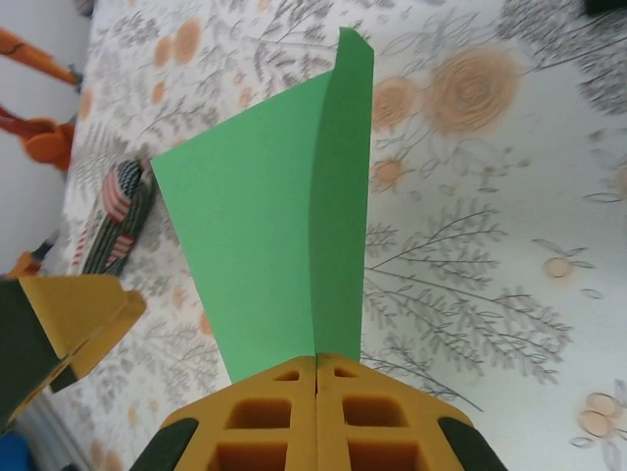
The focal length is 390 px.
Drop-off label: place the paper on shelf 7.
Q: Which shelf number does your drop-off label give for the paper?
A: Shelf 7
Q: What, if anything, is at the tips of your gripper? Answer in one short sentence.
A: A folded sheet of green paper is at the tips of my gripper.
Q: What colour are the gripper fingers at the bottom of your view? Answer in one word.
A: Orange
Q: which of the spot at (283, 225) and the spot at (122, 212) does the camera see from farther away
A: The spot at (122, 212).
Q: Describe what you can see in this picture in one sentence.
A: A folded piece of green paper is at the tips of an orange gripper above a white surface with a floral pattern, with a flag-patterned item and other orange parts to the left.
